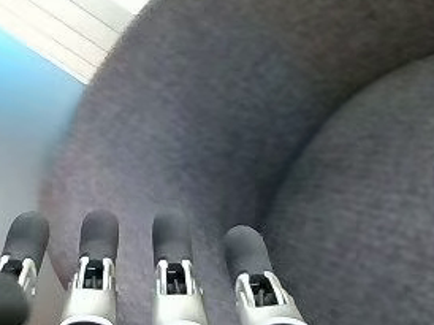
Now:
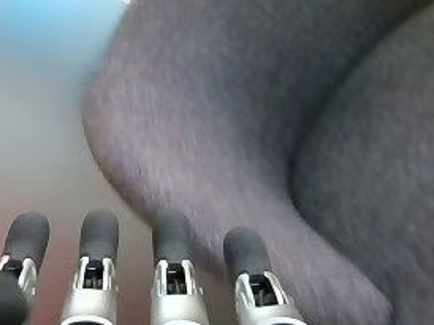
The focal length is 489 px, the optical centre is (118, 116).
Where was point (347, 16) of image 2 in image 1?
[296, 96]
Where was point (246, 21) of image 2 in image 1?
[199, 102]
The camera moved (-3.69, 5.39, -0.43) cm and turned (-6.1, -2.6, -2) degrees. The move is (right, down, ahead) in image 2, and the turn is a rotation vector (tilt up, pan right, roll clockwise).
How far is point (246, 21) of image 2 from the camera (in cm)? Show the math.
In image 1: (199, 102)
Lens distortion: small
Corrected for the turn = (199, 102) rotated by (6.1, 2.6, 2) degrees = (224, 52)
Parallax in y = 52 - 21 = 31 px
Pixels from centre = 52 - 116 = -64 px
Depth = (focal length · move down - pixels from centre · move ahead) / parallax = (489 · 5.39 - (-64) · (-0.43)) / 31 = (2635.71 - 27.52) / 31 = 2608.19 / 31 = 84.1 cm
